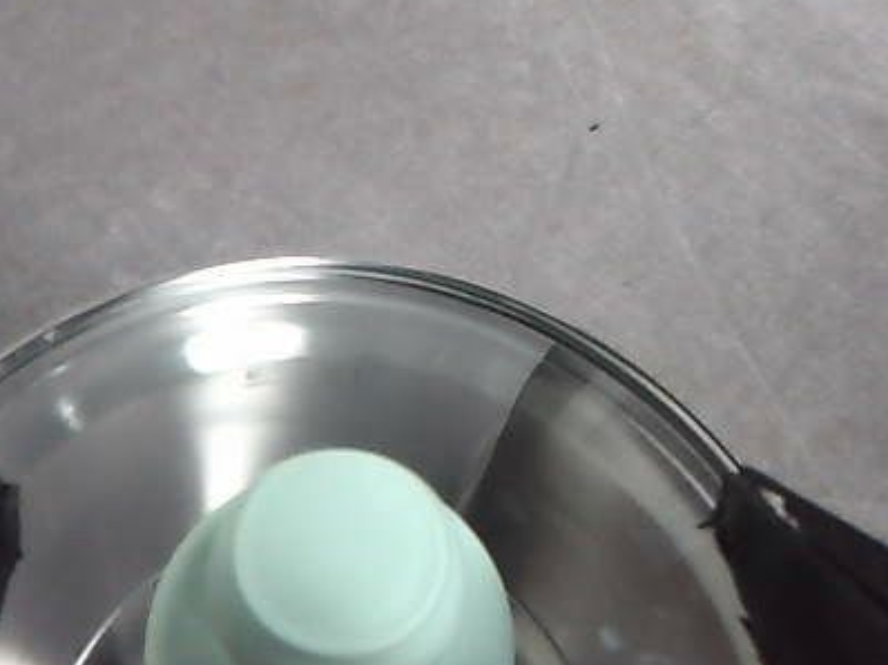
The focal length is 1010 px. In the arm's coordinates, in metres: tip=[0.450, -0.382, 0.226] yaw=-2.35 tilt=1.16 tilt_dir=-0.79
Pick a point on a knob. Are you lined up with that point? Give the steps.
Knob: pixel (333, 630)
Going straight down, the gripper lands at: (379, 517)
Error right in the image ≈ -0.006 m
Error up in the image ≈ -0.013 m
Image right, in the arm's axes = (cos(yaw), sin(yaw)) = (cos(-2.35), sin(-2.35)) = (-0.703, -0.711)
Image up, in the arm's axes = (-sin(yaw), cos(yaw)) = (0.711, -0.703)
Move = error right * image right + error up * image up = -0.006 * (-0.703, -0.711) + (-0.013) * (0.711, -0.703) = (-0.005, 0.013) m
New position = tip + move = (0.450, -0.382) + (-0.005, 0.013) = (0.445, -0.369) m
Distance to move = sqrt((-0.005)^2 + 0.013^2) = 0.014 m
Lined up (within 0.02 m)? 0.014 < 0.02, so yes
